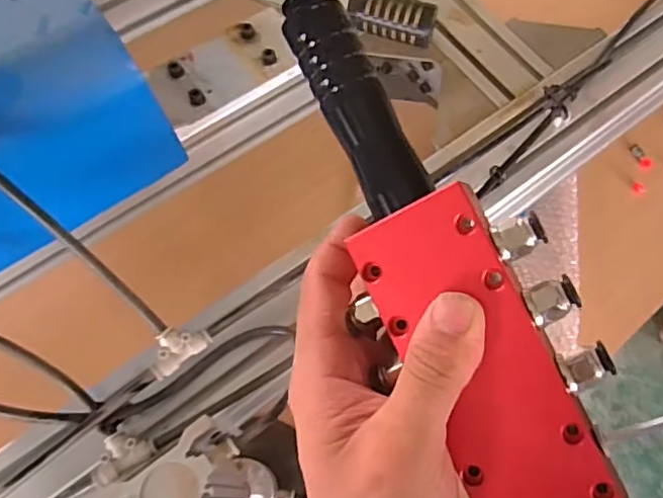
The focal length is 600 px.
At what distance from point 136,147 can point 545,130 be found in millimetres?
343

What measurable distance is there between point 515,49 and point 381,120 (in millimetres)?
405

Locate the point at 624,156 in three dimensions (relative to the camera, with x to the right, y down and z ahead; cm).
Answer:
(38.9, -12.3, 74.6)

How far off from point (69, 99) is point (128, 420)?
22.5cm

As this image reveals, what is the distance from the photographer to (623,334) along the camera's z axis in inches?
26.62

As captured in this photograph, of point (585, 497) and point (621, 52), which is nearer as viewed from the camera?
point (585, 497)

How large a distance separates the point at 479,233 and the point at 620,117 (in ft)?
1.36

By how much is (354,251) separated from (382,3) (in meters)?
0.40

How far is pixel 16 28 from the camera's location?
16.04 inches

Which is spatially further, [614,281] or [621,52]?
[614,281]

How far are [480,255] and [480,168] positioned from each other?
0.33m

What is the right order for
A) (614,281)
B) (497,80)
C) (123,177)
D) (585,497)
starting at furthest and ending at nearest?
(614,281)
(497,80)
(123,177)
(585,497)

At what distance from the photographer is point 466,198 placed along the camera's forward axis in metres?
0.21

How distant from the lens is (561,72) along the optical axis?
544mm

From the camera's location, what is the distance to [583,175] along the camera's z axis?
0.73 meters

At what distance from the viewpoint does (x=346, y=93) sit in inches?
8.90

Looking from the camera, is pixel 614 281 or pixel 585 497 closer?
pixel 585 497

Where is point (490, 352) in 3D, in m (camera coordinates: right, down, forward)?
(0.056, 0.036, 0.205)

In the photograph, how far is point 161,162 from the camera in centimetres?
50.7

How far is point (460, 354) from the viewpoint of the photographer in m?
0.19

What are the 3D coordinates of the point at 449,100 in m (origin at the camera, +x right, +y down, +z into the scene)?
(0.111, -0.138, 0.546)

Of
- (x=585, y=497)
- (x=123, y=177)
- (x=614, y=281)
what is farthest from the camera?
(x=614, y=281)

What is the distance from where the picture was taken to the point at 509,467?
0.21 m
